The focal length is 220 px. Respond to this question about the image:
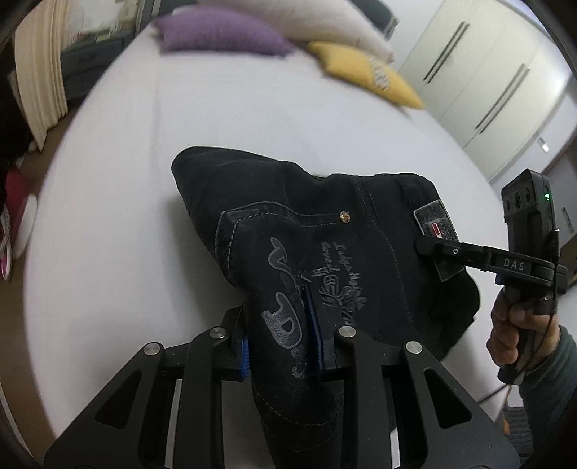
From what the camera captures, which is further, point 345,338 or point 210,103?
point 210,103

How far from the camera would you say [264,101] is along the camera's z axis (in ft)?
1.106

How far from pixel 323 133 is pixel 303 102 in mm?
112

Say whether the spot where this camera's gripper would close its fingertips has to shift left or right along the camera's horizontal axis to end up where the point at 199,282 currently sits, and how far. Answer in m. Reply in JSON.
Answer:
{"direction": "left", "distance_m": 0.062}

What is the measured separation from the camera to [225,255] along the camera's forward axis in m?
0.117

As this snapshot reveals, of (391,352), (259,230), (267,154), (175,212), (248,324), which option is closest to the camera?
(391,352)

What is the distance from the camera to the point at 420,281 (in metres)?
0.196

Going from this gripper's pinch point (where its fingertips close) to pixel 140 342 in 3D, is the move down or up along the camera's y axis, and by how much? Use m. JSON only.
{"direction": "down", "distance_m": 0.038}

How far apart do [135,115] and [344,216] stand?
294 millimetres

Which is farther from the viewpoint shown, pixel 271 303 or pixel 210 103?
pixel 210 103

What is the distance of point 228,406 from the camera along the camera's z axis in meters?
0.112

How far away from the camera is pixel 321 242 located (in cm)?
17.9

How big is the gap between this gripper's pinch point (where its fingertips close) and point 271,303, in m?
0.033

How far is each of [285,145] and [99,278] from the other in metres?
0.261

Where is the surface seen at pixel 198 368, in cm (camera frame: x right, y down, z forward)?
(-2.7, 4.3, 5.7)

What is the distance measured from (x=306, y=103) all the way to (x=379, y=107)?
1.314ft

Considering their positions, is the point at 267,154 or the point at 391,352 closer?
the point at 391,352

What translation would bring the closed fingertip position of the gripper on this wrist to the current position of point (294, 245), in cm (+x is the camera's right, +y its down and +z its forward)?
(0.8, -2.7, 2.5)

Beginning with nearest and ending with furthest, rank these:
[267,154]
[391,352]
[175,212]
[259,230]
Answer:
[391,352], [259,230], [175,212], [267,154]

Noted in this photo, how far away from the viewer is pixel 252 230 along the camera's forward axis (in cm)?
12.5

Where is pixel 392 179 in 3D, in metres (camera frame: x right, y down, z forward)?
(0.135, -0.067, 0.245)

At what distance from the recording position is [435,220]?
0.712 ft

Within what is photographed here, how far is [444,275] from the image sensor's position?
194mm

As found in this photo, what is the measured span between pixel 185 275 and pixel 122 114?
0.253 metres

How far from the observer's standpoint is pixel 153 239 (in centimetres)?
15.6

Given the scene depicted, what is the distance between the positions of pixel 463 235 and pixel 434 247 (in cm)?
30.7

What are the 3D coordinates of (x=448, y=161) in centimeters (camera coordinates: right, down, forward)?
(65.2, -28.7, 66.1)
